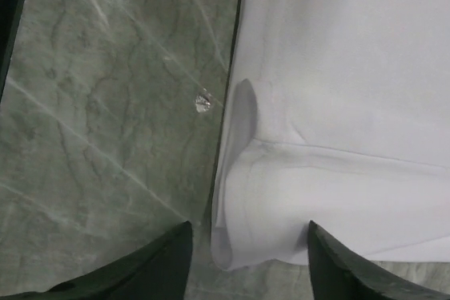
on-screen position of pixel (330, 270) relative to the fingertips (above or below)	below
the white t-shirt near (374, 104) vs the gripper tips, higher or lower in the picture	higher
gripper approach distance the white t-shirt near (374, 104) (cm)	6
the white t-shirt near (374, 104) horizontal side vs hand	right
